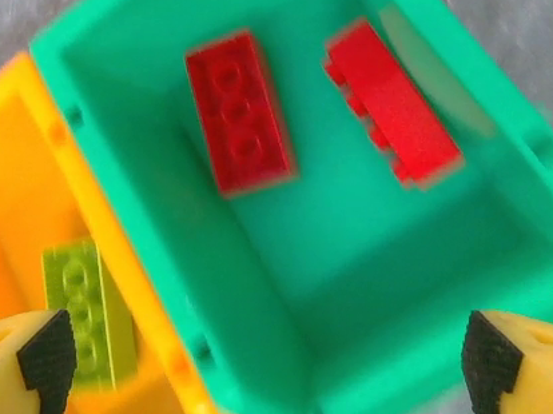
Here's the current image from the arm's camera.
1. If a grasp were aimed at the exact centre of this view, on which side of the gripper would the green bin at pixel (367, 250) be, left or right?
right
2. Should a rope on the lime brick at pixel (87, 310) be pulled rightwards to centre it in the frame?
yes
